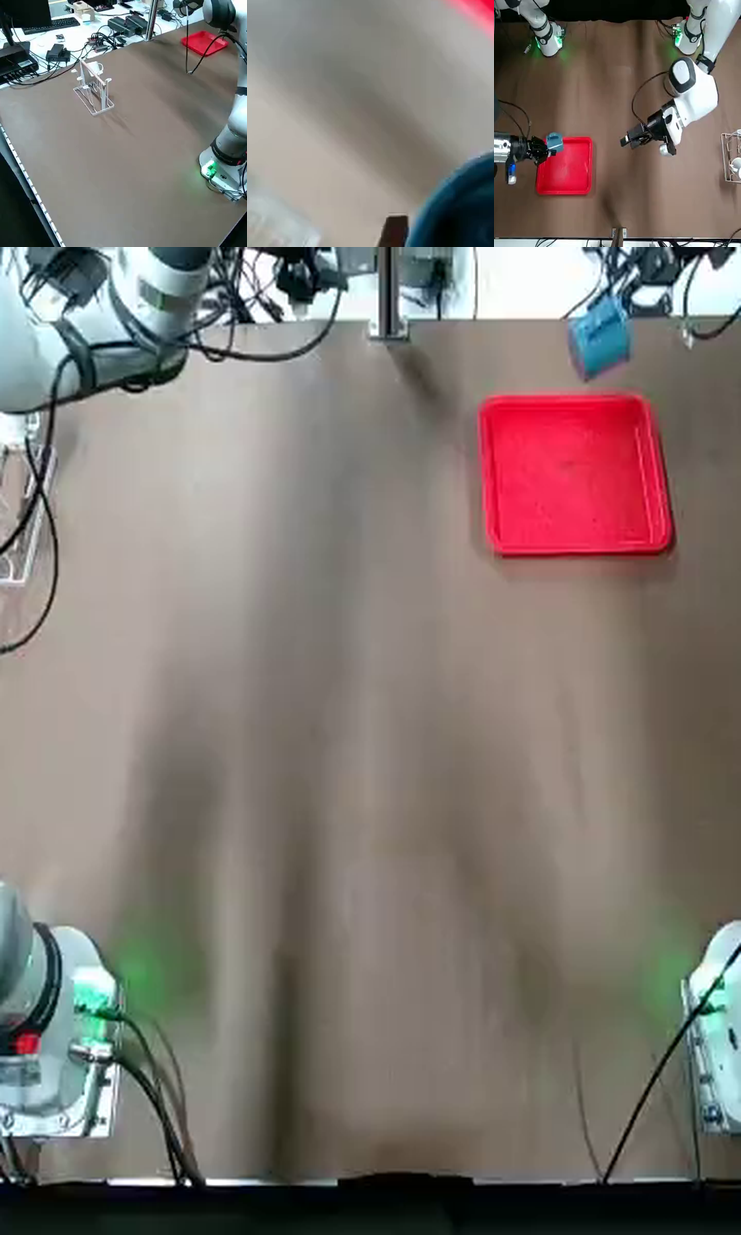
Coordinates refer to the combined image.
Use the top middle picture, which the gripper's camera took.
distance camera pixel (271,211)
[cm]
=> 116.7 cm.
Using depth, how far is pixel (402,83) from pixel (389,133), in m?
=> 0.115 m.
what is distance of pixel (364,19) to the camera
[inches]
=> 20.7 in.
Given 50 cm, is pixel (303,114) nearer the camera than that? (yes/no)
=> No.
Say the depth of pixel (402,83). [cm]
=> 57.4 cm.
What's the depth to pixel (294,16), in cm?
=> 58.5 cm.
